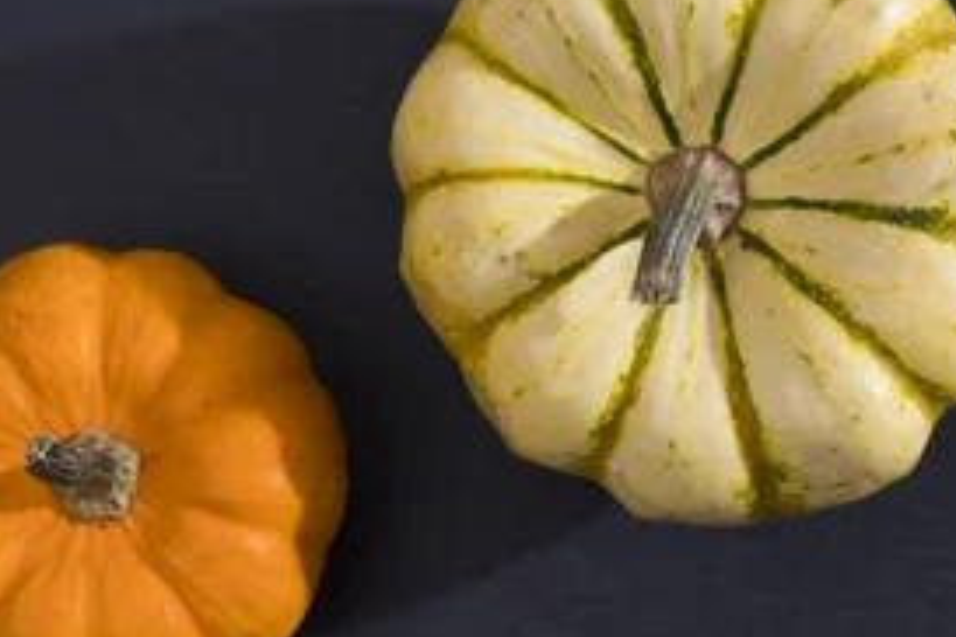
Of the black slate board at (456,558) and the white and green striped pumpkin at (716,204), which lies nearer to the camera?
The white and green striped pumpkin
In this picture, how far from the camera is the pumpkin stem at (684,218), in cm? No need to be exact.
46 centimetres
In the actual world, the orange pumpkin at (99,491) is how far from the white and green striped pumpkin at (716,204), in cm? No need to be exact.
12 centimetres
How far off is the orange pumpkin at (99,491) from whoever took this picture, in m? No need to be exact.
0.49 metres
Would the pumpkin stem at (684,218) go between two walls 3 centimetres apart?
Yes
